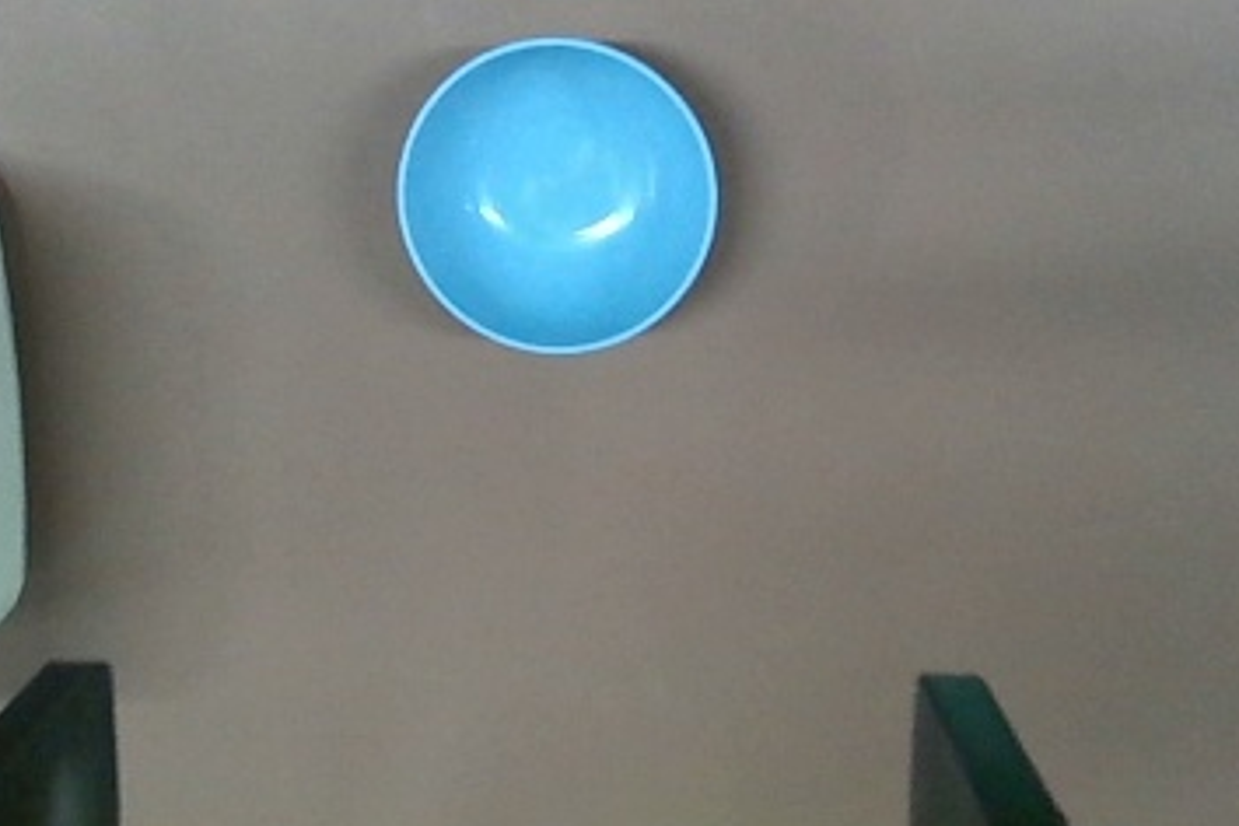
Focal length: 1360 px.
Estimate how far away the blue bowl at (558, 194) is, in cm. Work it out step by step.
Real span ≈ 13.8 cm
Edges: (397, 197), (719, 197)
Apparent span = 719 − 397 = 322 px
Depth = focal length × real span / apparent span = 1360 × 13.8 / 322 = 58.3 cm
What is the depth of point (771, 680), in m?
0.676
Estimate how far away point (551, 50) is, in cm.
57.6
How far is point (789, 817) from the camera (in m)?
0.693
